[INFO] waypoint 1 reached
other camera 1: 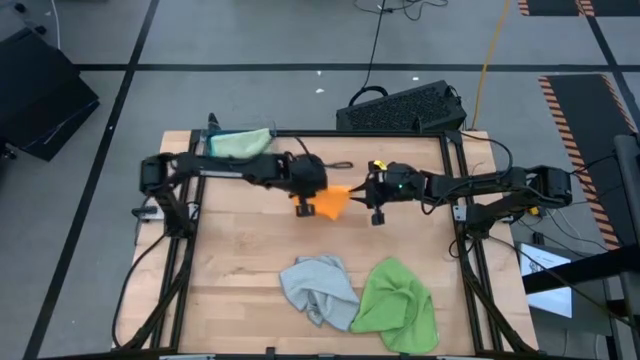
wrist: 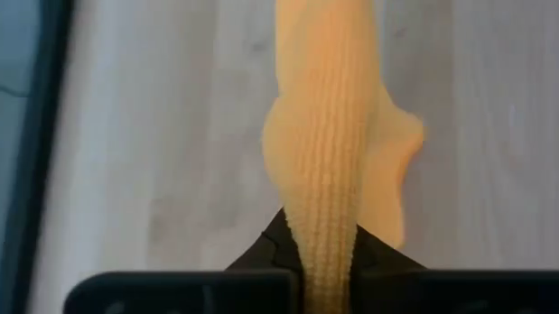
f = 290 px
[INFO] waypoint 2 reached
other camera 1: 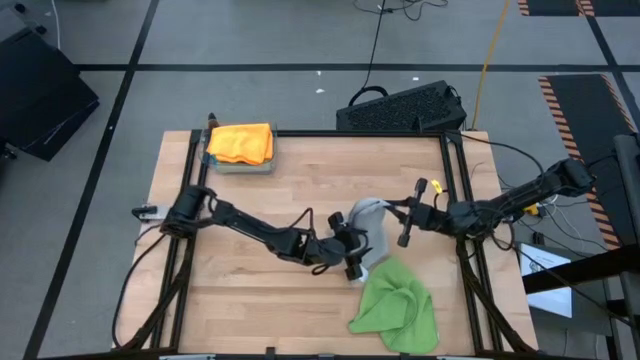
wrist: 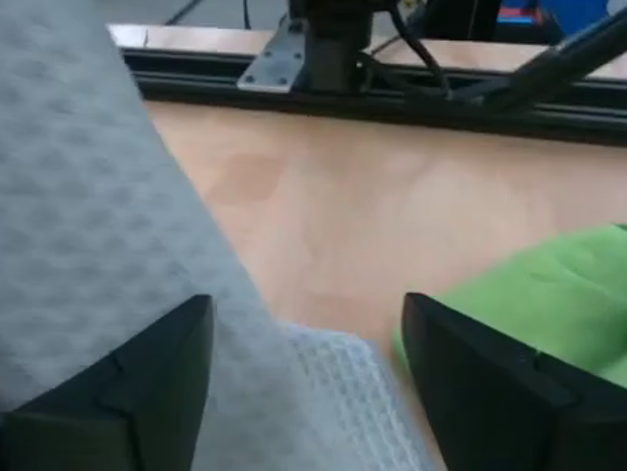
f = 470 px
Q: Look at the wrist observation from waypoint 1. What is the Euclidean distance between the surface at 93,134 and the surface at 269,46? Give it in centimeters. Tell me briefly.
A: I'd say 17.9 centimetres.
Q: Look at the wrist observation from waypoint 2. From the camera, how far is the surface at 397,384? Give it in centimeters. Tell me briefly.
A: Maybe 23.6 centimetres.
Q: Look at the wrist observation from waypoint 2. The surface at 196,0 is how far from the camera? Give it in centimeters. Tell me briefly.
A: Looks like 315.7 centimetres.
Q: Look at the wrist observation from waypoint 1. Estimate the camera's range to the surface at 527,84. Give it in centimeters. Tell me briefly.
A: Looks like 19.3 centimetres.
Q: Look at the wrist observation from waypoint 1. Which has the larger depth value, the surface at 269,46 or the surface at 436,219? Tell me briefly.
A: It's the surface at 269,46.
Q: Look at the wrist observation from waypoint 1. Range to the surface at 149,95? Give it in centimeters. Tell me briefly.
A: The camera is 25.9 centimetres from the surface at 149,95.
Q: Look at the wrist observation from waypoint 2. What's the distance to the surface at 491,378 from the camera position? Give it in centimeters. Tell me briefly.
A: 7.5 centimetres from the camera.
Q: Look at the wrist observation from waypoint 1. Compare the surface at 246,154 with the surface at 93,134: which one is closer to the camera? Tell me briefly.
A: The surface at 246,154 is nearer.
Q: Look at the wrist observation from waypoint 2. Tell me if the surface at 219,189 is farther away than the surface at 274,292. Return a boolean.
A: True
